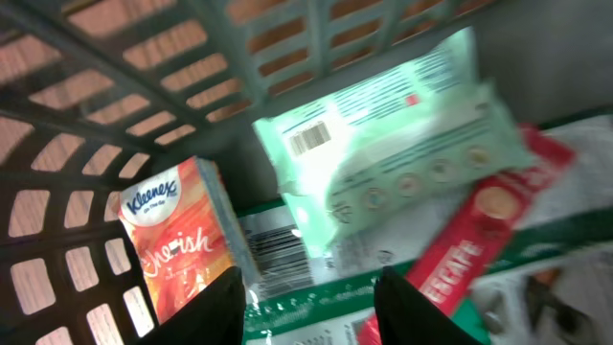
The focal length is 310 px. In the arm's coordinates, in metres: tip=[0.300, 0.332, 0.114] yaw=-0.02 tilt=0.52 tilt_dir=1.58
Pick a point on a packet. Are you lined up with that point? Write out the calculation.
Packet: pixel (177, 218)
Where the gripper would land: (308, 241)
Offset right in the image ≈ -0.065 m
Offset up in the image ≈ 0.014 m
Image right, in the arm's axes = (cos(yaw), sin(yaw)) = (cos(-0.02), sin(-0.02)) = (1.000, -0.020)
Image up, in the arm's axes = (-sin(yaw), cos(yaw)) = (0.020, 1.000)
Move = offset right × image right + offset up × image up = -0.065 × (1.000, -0.020) + 0.014 × (0.020, 1.000) = (-0.065, 0.015) m
Goal = tip + move = (0.300, 0.332) + (-0.065, 0.015) = (0.235, 0.347) m
Length of the move = √((-0.065)² + 0.015²) = 0.067 m
Lined up (within 0.02 m)? 0.067 ≥ 0.02, so no
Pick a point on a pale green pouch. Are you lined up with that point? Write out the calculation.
Pale green pouch: pixel (409, 134)
Where the gripper would land: (308, 241)
Offset right in the image ≈ 0.053 m
Offset up in the image ≈ 0.058 m
Image right, in the arm's axes = (cos(yaw), sin(yaw)) = (cos(-0.02), sin(-0.02)) = (1.000, -0.020)
Image up, in the arm's axes = (-sin(yaw), cos(yaw)) = (0.020, 1.000)
Move = offset right × image right + offset up × image up = 0.053 × (1.000, -0.020) + 0.058 × (0.020, 1.000) = (0.054, 0.057) m
Goal = tip + move = (0.300, 0.332) + (0.054, 0.057) = (0.354, 0.389) m
Length of the move = √(0.054² + 0.057²) = 0.079 m
Lined up (within 0.02 m)? 0.079 ≥ 0.02, so no
